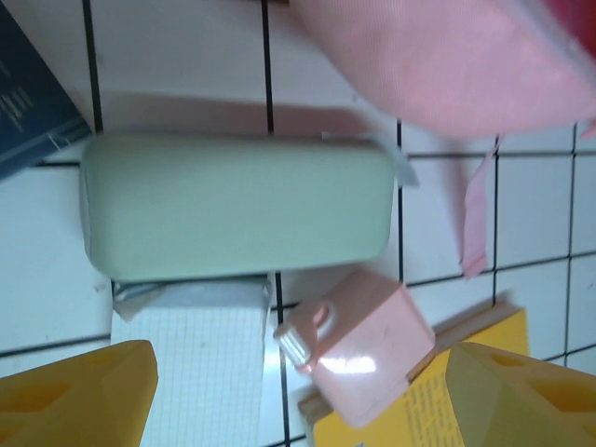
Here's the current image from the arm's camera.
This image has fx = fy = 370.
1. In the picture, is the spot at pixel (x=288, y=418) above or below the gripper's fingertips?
below
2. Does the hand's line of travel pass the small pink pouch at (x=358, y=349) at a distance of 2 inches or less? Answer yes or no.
no
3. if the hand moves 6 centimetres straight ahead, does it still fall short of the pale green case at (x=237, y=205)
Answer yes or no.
yes
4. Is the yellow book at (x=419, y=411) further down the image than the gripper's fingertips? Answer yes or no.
yes
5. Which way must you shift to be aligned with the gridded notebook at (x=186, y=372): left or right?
left
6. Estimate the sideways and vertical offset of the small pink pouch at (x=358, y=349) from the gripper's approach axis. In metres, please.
0.034 right; 0.086 down
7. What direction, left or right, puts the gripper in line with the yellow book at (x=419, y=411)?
right
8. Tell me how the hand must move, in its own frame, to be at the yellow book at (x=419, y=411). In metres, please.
0.093 right; 0.182 down; 0.121 forward
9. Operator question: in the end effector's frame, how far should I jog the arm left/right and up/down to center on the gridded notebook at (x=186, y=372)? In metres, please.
0.071 left; 0.112 down
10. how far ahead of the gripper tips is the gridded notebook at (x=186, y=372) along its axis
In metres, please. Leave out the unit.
0.095
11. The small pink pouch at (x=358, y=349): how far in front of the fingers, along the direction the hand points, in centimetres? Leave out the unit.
9.0
